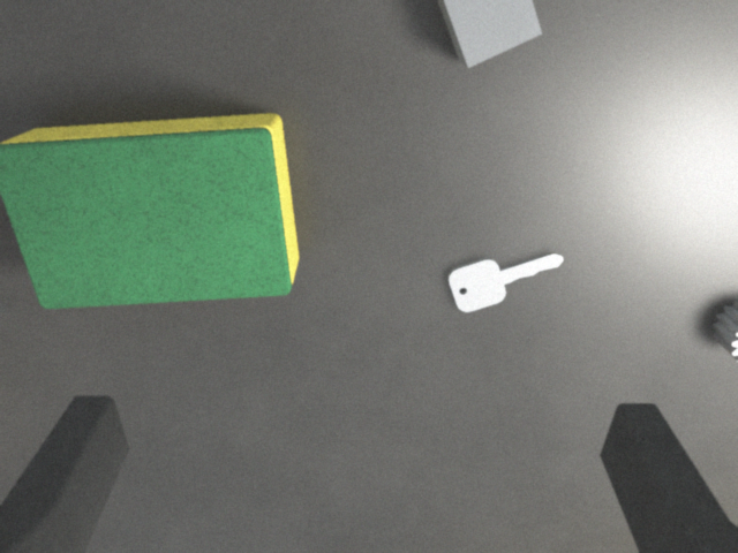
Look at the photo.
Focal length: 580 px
estimated depth of the sponge at (152, 210)	8.7 in
camera range to the key at (491, 279)	10.5 in
distance from camera to the point at (444, 194)	10.0 in
depth at the point at (420, 522)	13.4 in
the point at (104, 332) range from camera	11.1 in
less depth (the point at (223, 211) vs the point at (238, 341))	the point at (223, 211)
lens-to-point at (302, 331) distance	11.1 in
measured depth of the point at (403, 436)	12.3 in
